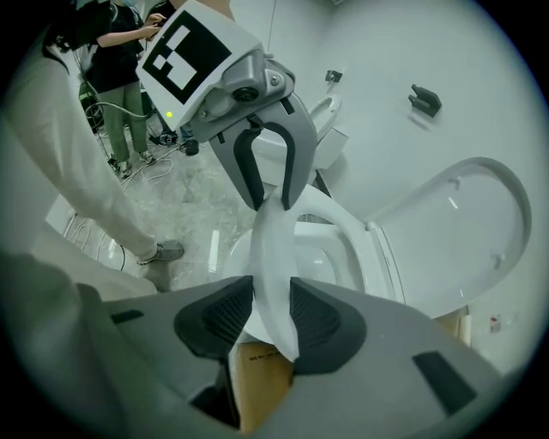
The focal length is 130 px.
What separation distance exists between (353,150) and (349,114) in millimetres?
377

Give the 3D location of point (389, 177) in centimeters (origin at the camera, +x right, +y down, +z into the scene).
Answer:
(70.5, -22.7, 60.1)

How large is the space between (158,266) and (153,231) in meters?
0.22

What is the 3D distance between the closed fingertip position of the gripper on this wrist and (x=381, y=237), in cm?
49.9

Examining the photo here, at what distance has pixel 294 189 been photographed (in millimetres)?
131

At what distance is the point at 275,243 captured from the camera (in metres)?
0.13

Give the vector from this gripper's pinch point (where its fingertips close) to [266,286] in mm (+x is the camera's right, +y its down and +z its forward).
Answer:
(2, 11, 1)

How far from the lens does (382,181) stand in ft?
2.15

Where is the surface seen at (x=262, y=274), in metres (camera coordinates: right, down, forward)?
(-0.009, 0.054, 0.112)

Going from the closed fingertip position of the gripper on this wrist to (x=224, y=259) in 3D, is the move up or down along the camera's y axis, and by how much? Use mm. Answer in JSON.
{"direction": "down", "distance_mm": 193}

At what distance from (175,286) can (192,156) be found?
1.12 metres

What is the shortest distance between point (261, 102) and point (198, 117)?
0.204 ft

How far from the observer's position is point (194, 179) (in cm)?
92.2

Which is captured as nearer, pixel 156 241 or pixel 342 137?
pixel 156 241

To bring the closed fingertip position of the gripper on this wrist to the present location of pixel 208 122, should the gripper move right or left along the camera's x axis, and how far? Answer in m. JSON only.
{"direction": "left", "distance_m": 0.053}

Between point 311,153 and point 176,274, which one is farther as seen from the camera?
point 176,274

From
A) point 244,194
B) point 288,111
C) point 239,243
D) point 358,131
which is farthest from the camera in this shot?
point 358,131

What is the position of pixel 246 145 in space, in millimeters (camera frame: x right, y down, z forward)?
(-27, -73, 123)

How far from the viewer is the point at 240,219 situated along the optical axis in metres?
0.84

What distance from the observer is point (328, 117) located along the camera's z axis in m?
0.67

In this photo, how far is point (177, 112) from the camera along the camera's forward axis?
0.07 meters

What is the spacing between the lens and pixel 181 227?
699 mm

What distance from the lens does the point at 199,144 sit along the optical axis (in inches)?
47.55

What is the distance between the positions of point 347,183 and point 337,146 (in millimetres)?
318

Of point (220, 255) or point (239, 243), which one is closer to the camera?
point (239, 243)

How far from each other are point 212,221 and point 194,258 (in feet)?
0.82

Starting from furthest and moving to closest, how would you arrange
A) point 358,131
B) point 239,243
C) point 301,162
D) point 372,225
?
1. point 358,131
2. point 372,225
3. point 239,243
4. point 301,162
